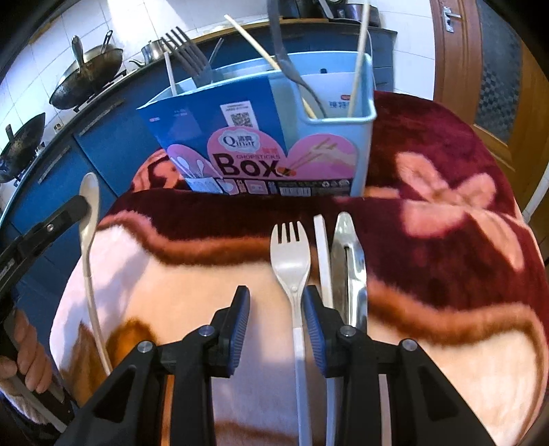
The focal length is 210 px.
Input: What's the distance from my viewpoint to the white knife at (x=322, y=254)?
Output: 13 cm.
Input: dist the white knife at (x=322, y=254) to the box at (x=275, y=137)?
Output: 8 cm.
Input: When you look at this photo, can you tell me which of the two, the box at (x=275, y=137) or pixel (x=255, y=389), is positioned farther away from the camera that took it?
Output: The box at (x=275, y=137).
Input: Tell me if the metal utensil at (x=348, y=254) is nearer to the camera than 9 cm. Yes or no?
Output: No.
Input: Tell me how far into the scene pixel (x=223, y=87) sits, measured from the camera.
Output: 10 cm.
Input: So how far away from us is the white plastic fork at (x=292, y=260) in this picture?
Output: 13 cm.
